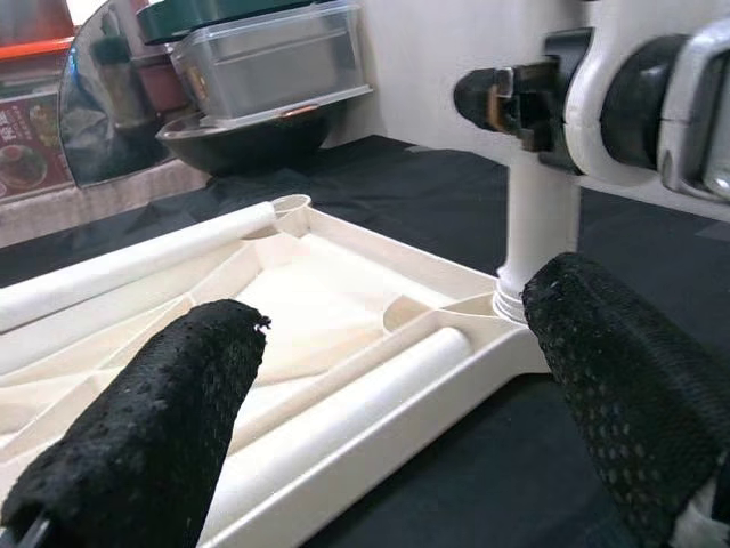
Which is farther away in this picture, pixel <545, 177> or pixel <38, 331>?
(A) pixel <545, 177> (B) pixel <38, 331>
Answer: B
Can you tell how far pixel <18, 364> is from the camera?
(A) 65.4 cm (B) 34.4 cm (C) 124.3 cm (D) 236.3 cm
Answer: B
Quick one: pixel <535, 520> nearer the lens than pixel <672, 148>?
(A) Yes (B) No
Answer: B
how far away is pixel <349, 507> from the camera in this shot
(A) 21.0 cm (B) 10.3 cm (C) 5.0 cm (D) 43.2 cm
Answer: A
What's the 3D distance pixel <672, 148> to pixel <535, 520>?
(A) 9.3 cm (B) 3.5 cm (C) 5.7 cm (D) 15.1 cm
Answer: D
